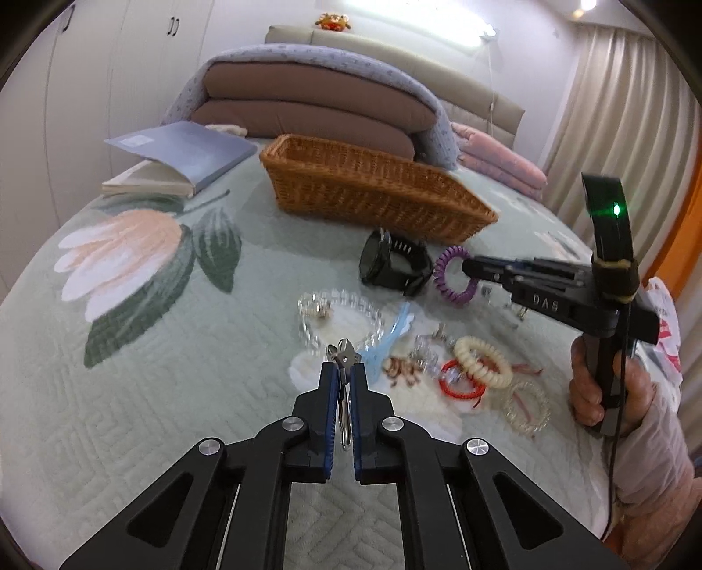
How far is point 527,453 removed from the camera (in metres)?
0.136

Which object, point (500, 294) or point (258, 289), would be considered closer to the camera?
point (258, 289)

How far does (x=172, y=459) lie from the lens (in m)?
0.095

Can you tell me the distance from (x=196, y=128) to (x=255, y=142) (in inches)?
6.81

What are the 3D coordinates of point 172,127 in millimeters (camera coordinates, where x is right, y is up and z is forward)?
(-311, 311, 338)

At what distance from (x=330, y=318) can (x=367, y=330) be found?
1.08 inches

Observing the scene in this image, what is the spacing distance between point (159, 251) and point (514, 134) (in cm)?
228.8

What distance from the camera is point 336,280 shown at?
0.222 meters

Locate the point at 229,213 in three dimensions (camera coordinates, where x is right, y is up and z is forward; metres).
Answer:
(-0.125, 0.093, 0.263)

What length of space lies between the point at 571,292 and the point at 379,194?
198 millimetres

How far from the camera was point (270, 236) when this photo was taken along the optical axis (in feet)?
0.810

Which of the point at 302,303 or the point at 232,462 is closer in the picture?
the point at 232,462

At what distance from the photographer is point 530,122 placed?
148.9cm

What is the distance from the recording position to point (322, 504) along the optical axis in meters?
0.101

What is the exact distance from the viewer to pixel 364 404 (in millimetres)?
92

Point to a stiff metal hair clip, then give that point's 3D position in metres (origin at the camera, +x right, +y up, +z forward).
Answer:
[344,357], at (-0.001, -0.029, 0.135)

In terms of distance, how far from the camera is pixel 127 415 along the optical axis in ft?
0.327
